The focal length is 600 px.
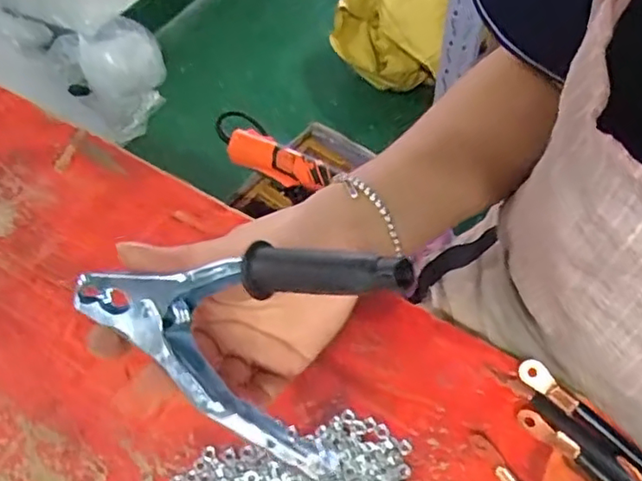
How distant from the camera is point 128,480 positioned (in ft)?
1.14

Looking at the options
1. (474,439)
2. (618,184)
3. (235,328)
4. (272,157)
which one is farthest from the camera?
(272,157)

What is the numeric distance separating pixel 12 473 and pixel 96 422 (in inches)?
2.09

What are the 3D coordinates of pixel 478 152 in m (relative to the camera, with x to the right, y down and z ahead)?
(0.093, -0.052, 0.355)

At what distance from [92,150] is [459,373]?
343 millimetres

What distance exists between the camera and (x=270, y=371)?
0.992ft

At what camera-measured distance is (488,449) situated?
344mm

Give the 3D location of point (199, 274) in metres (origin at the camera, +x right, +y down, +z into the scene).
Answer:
(-0.048, 0.013, 0.237)

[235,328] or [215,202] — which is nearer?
[235,328]

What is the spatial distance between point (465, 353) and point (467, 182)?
0.361 feet

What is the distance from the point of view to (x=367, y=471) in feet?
1.11

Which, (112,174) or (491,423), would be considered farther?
(112,174)

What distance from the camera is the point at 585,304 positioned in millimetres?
240

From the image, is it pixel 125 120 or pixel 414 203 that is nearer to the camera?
pixel 414 203

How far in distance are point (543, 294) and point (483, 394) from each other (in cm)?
11.1

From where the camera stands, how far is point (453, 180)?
347mm

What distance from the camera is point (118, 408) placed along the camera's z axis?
0.37 m

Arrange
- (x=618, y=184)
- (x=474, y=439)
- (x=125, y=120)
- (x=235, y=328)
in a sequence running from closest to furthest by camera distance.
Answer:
(x=618, y=184)
(x=235, y=328)
(x=474, y=439)
(x=125, y=120)

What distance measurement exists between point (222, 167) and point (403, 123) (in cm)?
64.3

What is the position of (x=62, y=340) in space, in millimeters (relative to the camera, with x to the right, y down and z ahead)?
(-174, 67, 404)

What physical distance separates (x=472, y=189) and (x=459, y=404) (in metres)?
0.13

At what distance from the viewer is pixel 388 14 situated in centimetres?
154.1

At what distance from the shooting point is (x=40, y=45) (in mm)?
1798
